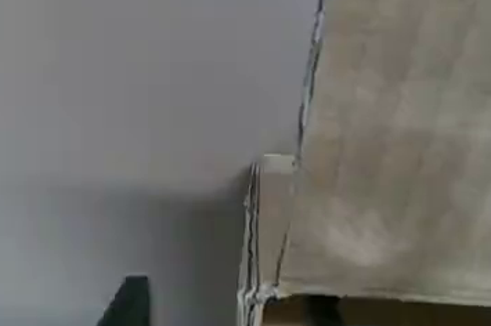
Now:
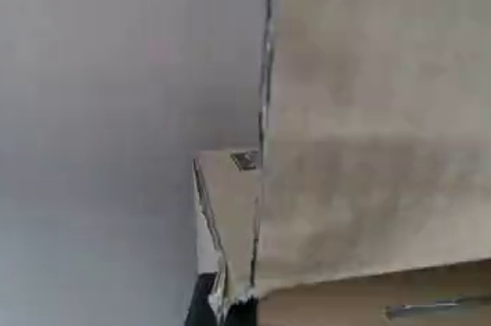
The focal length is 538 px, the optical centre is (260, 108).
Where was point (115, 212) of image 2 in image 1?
out of view
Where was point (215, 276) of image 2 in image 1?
on the gripper
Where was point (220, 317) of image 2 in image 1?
on the gripper
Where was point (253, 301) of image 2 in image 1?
on the gripper
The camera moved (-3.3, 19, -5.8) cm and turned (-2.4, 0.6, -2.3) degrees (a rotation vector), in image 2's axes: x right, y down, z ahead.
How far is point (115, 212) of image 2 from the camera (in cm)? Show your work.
Same point in image 1: out of view, so can't triangulate
Depth by eye ≈ 41.4 cm
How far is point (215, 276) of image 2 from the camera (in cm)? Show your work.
Same point in image 1: it moves with the camera, so can't triangulate
Depth by eye ≈ 14.4 cm
